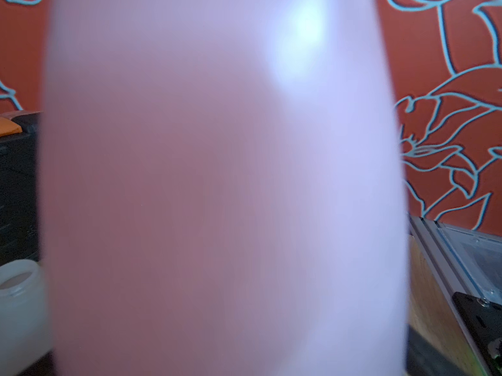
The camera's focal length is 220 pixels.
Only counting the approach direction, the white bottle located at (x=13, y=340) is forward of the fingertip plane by 1.8 cm.
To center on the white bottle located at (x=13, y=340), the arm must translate left.
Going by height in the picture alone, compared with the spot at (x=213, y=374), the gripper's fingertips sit higher.
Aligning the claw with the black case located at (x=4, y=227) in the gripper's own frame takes 29.4 cm left and 8.1 cm down.
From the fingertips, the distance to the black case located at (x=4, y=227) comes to 33.7 cm.
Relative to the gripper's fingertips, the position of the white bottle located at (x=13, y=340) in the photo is lower.
